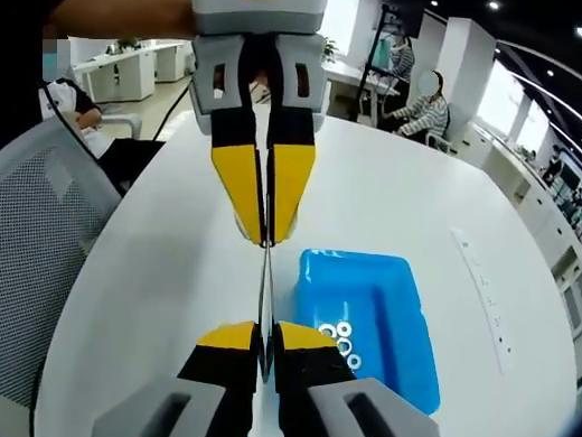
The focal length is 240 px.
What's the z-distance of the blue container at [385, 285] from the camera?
Approximately 25 cm.
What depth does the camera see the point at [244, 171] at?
Approximately 10 cm.
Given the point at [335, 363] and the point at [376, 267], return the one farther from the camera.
The point at [376, 267].
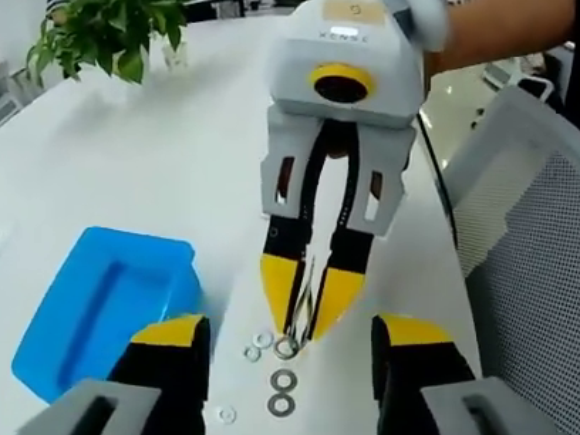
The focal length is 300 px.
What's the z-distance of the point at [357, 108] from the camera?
Approximately 14 cm.
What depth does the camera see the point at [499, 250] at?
Approximately 26 cm.
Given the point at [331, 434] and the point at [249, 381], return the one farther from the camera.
The point at [249, 381].
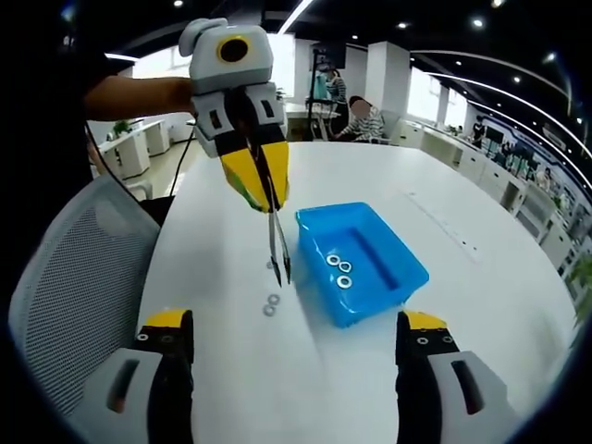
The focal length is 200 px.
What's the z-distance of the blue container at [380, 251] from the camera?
Approximately 27 cm.
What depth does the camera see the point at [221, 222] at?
Approximately 34 cm.
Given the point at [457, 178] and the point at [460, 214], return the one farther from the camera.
The point at [457, 178].
